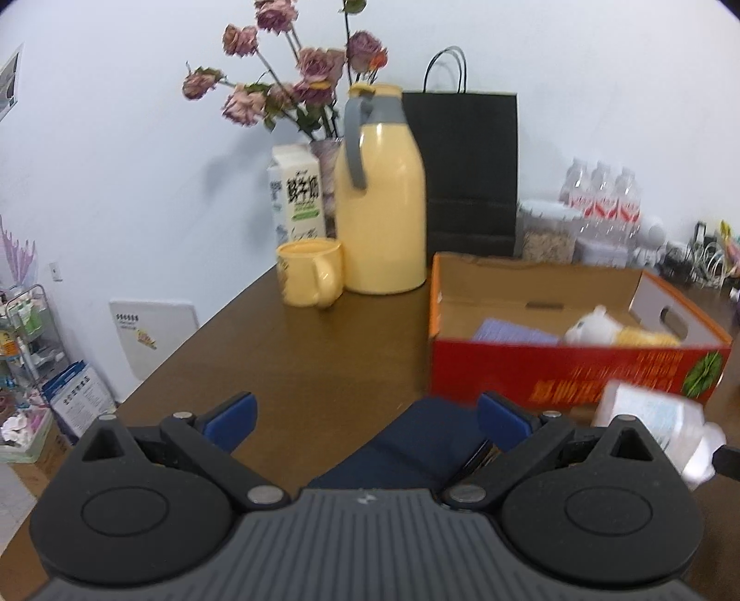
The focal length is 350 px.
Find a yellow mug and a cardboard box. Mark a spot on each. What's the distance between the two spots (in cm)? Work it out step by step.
Yellow mug: pixel (309, 266), depth ≈ 45.5 cm
Cardboard box: pixel (548, 297), depth ≈ 44.0 cm
Difference in the image plane ≈ 33.5 cm
Depth difference = 45.5 − 44.0 = 1.5 cm
Straight-line distance = √(difference in the image plane² + depth difference²) = √(33.5² + 1.5²) = 33.5 cm
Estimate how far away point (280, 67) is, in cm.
60.9
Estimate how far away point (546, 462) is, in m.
0.072
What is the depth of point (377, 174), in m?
0.443
